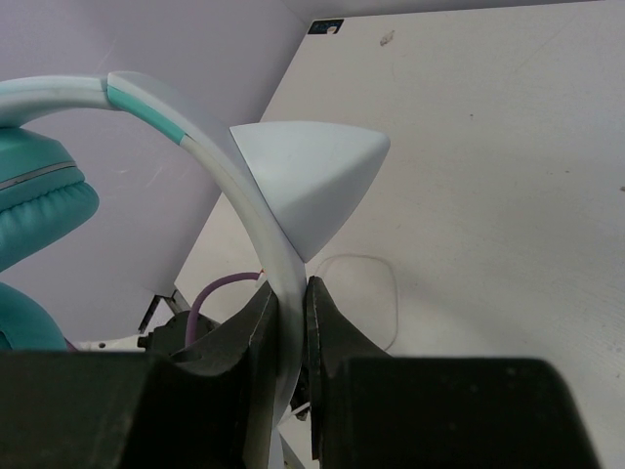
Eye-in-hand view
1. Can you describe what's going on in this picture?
A dark gripper is closed around the curved band of a pair of white and teal headphones with a pointed, cat-ear-like piece on top. Behind it is a plain whitish surface with a few small marks, next to a greyish wall. A purple cable and some dark items are partly visible lower down.
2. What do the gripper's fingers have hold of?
The white headphone band
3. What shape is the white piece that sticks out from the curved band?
It is roughly a triangle or cone, like a cat's ear.
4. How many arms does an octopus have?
An octopus has eight arms.
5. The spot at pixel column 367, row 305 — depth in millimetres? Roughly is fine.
537mm
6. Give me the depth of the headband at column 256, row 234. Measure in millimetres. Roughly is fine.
110mm
